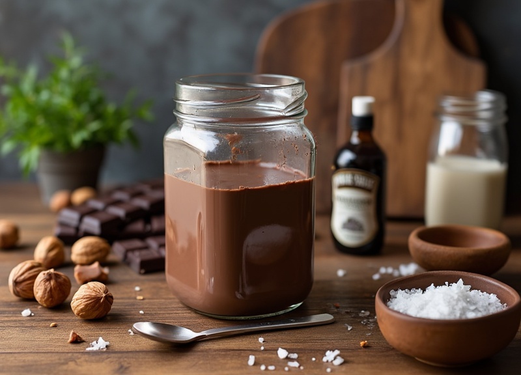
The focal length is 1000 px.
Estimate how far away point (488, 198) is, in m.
0.779
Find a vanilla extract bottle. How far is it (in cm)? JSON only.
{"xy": [359, 186], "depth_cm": 72.8}
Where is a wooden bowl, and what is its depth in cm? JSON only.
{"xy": [460, 248], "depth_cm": 66.8}
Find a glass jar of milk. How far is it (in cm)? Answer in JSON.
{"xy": [468, 161], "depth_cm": 80.3}
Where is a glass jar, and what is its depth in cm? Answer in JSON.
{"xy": [239, 195], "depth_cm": 59.8}
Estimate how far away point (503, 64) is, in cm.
87.6
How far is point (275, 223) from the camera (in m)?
0.608
